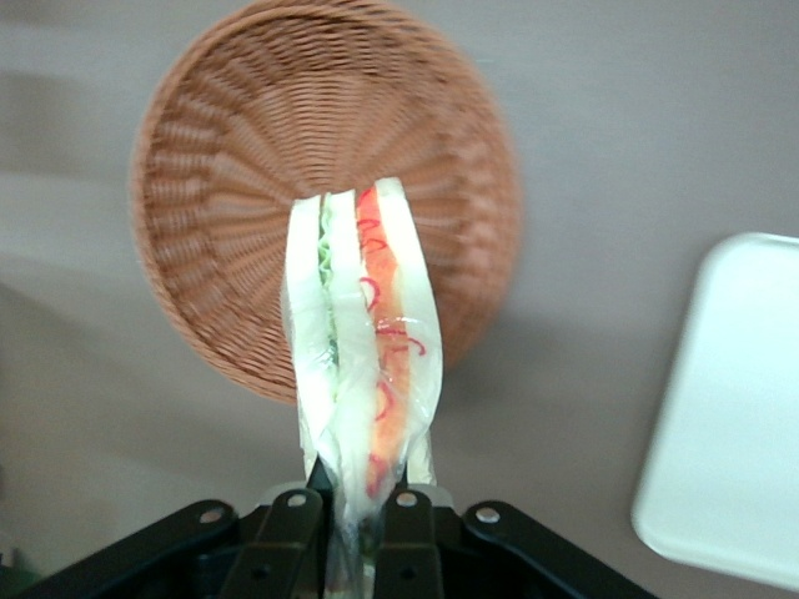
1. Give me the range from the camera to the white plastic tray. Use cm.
38.3 centimetres
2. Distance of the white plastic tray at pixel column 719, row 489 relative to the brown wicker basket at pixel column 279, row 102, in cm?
46.4 centimetres
